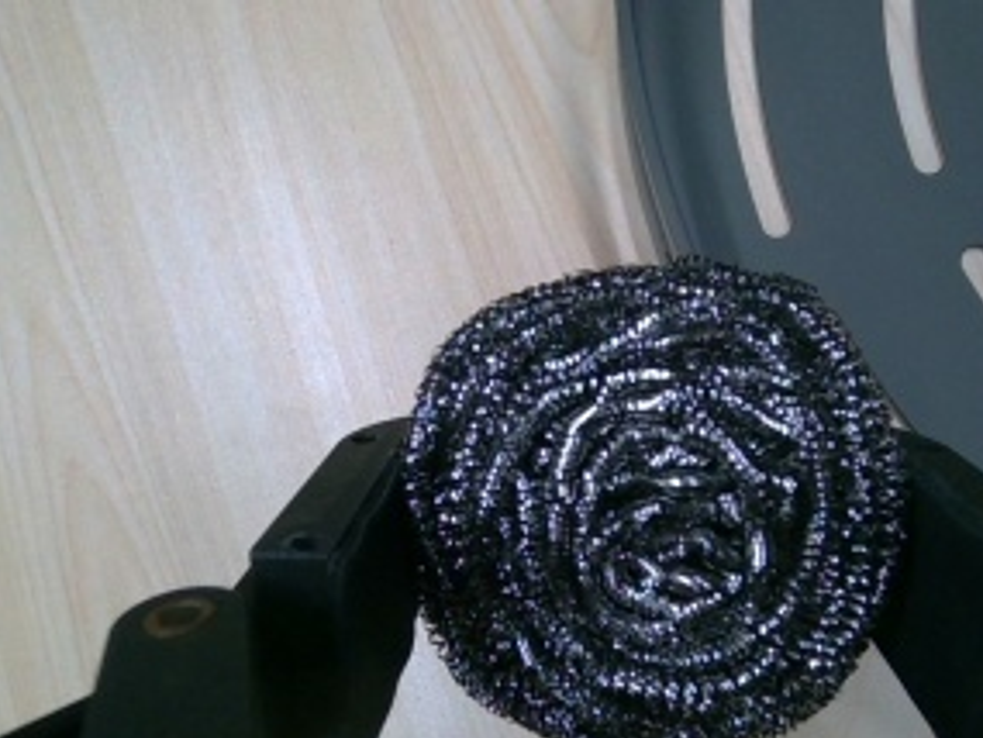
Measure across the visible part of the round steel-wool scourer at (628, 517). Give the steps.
True span ≈ 4.5 cm
Endpoints: (424, 542), (900, 484)
Apparent span = sqrt((900 - 424)^2 + (542 - 484)^2) = 480 px
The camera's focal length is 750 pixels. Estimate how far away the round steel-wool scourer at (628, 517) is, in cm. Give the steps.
Distance from the camera = focal length * true span / apparent span = 750 * 4.5 / 480 = 7.0 cm
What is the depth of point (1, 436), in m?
0.20
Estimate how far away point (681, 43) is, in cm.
19.1
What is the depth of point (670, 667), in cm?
6.6
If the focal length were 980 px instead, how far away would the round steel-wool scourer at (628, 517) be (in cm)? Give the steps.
Distance from the camera = focal length * true span / apparent span = 980 * 4.5 / 480 = 9.2 cm
